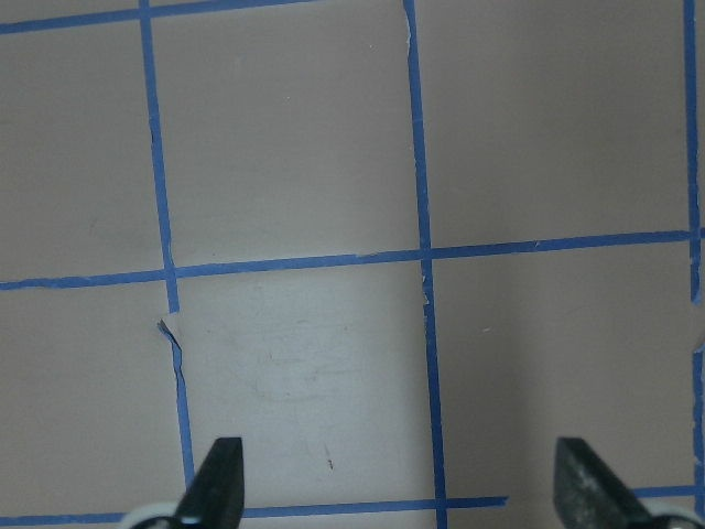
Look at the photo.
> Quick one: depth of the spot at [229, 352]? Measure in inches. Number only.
19.4
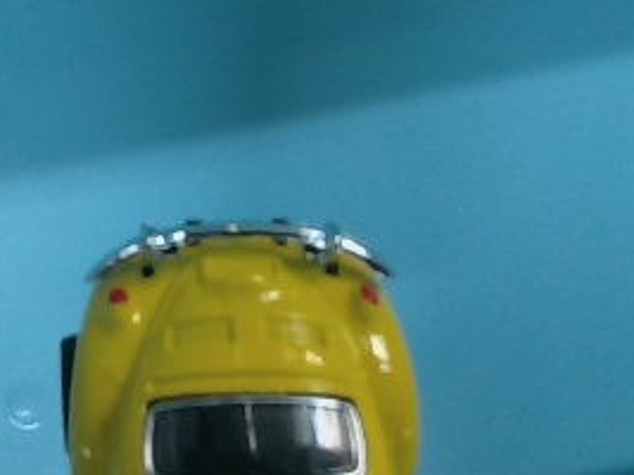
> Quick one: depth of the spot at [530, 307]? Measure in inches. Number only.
9.7
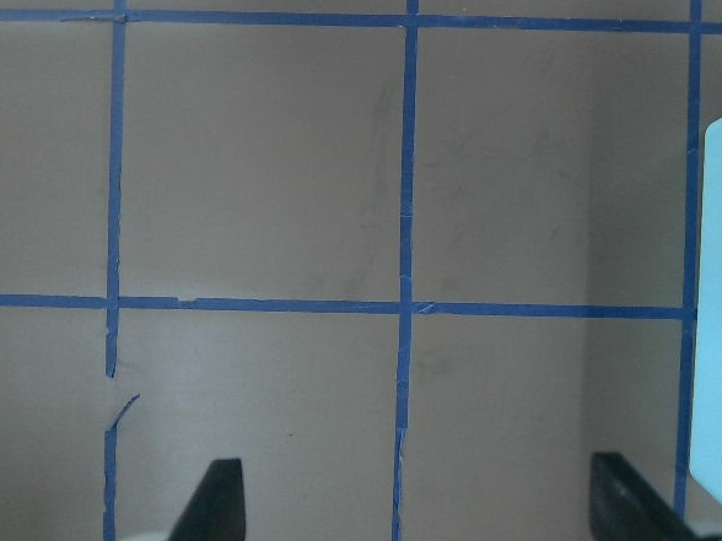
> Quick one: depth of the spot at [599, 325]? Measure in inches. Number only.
18.8
